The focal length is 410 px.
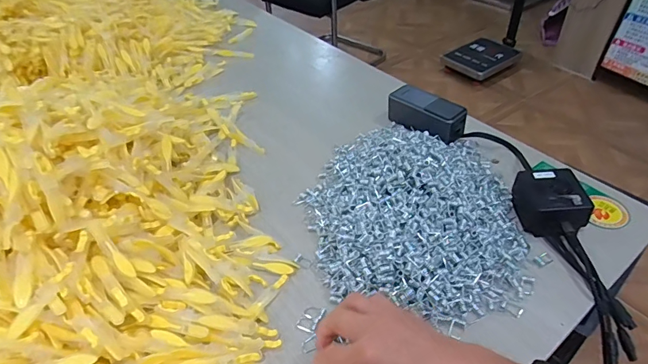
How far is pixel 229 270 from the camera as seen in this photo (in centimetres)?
48.2

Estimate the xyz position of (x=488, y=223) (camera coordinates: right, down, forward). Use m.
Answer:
(0.201, 0.050, 0.483)

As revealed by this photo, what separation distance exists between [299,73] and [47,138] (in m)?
0.525

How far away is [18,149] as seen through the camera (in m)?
0.470

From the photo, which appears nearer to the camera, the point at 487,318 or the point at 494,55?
the point at 487,318

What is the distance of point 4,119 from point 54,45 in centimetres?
40.2

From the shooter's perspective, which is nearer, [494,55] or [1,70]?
[1,70]

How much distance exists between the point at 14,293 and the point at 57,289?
0.110 feet

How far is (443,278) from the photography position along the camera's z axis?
17.30 inches

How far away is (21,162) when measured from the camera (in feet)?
1.524

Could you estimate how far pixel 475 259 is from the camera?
45.6cm

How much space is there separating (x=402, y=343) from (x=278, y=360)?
155 mm

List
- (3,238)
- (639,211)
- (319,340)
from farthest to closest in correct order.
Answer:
(639,211) > (3,238) > (319,340)

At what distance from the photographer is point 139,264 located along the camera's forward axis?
0.468m

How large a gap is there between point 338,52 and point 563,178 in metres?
0.618

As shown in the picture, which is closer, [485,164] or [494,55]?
[485,164]

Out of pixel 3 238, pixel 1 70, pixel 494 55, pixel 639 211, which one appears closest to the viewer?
pixel 3 238

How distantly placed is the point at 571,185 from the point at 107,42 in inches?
33.82

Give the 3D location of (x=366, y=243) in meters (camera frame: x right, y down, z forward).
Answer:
(0.050, 0.070, 0.462)

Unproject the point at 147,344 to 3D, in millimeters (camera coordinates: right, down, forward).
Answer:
(-169, 160, 419)

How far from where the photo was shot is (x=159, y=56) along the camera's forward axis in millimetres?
927

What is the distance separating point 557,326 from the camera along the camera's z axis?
40.5cm

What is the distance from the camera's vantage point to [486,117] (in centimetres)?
217.6
